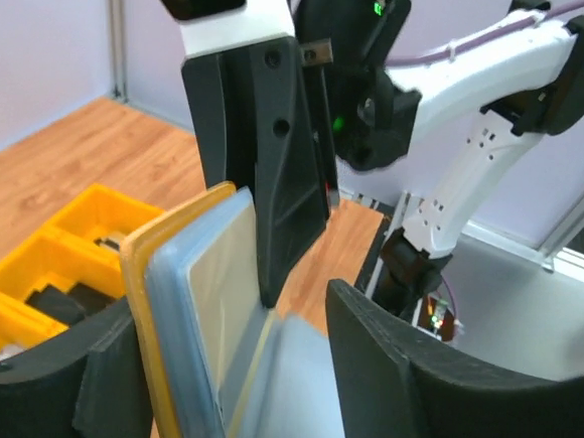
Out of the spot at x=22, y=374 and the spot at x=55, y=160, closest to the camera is the spot at x=22, y=374.
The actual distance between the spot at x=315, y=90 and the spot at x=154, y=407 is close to 16.9 centimetres.
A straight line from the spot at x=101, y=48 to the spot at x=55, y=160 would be 32.3 centimetres long.
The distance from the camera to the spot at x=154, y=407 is 10.9 centimetres.
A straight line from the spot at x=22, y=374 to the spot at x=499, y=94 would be 44.3 centimetres long.
